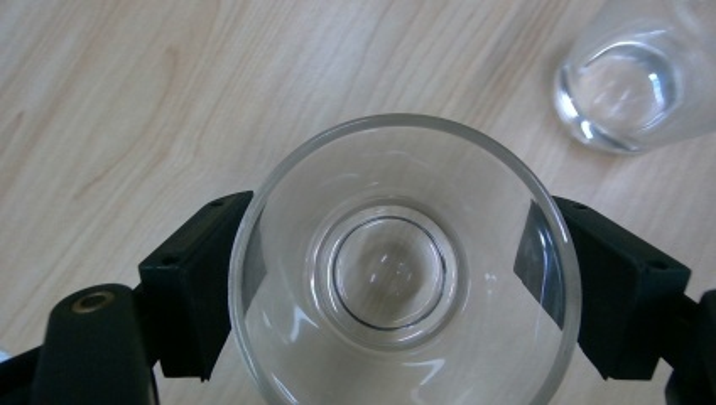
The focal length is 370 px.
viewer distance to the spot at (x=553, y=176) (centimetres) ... 18
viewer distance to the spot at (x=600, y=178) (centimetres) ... 18
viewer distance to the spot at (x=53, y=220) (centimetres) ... 20
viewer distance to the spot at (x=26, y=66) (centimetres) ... 21
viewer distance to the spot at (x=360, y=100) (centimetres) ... 19
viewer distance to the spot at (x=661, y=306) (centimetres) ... 7
